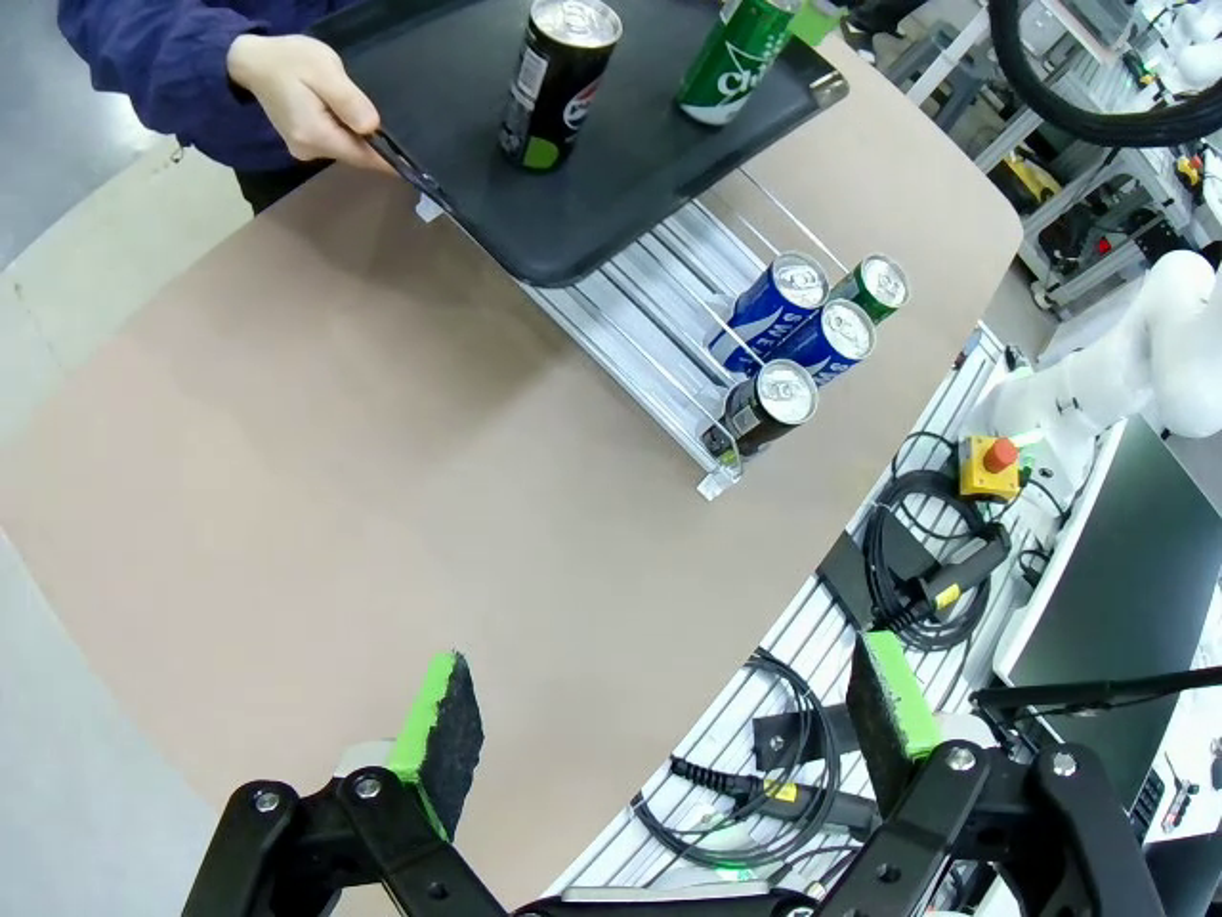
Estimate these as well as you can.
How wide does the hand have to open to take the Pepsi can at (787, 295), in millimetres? 47
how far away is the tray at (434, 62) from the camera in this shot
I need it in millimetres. 473
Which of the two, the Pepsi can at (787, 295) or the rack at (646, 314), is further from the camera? rack
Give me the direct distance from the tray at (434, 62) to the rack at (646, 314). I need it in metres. 0.29
